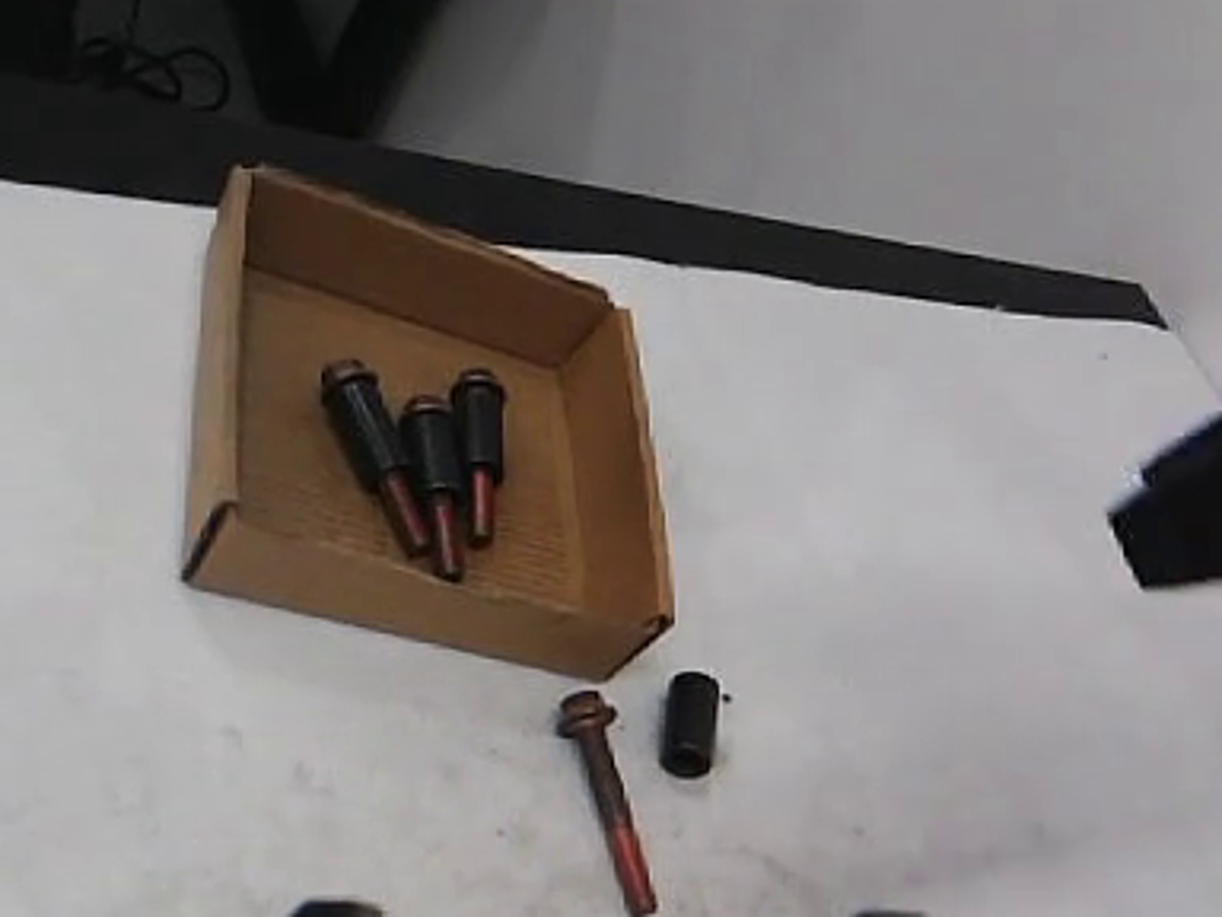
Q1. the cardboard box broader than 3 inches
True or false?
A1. true

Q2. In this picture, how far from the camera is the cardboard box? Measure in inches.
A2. approximately 19.2 inches

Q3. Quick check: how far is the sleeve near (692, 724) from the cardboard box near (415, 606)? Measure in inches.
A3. approximately 4.1 inches

